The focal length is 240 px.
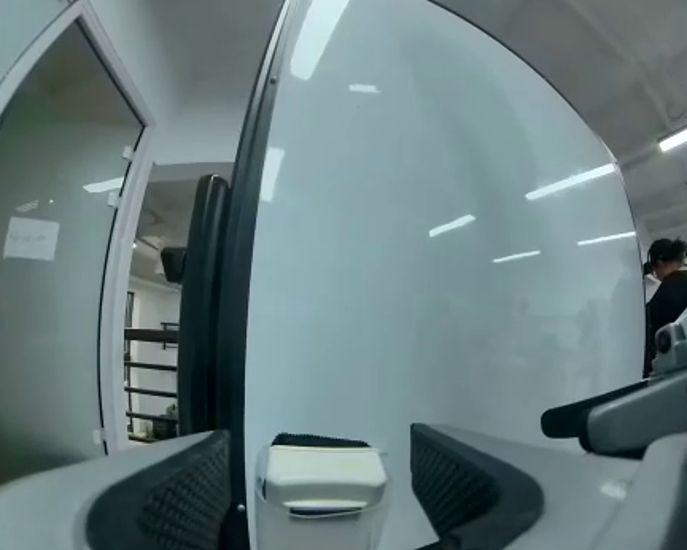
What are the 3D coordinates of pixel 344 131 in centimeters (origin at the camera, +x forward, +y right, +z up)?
(19.2, 0.3, 12.1)

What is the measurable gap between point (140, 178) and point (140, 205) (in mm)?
174

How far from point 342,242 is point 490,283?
5.80 inches

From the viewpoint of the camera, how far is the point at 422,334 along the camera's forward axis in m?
0.178

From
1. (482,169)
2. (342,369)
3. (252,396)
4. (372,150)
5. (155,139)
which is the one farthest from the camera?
(155,139)

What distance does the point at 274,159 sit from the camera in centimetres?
16.7

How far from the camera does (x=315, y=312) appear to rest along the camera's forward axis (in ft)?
0.507

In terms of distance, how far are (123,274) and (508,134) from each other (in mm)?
1672

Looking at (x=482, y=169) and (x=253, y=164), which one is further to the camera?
(x=482, y=169)

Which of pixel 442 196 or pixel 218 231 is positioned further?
pixel 442 196

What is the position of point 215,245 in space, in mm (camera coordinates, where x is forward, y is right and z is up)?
(136, -77, 20)

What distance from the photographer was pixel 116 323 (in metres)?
0.976

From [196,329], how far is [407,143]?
22.8cm

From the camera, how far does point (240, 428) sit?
0.396ft

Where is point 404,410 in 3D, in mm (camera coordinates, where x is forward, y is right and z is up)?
(161, 48, -100)

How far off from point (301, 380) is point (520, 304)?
0.231 metres

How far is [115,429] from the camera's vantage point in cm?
79.7

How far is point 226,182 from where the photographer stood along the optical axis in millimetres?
146

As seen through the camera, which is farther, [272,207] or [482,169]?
[482,169]

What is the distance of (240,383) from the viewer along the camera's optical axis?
127mm

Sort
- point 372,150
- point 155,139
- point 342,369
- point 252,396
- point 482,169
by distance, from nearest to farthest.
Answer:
point 252,396 → point 342,369 → point 372,150 → point 482,169 → point 155,139

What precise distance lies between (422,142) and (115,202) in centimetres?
163.7

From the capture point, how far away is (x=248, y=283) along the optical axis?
144 mm
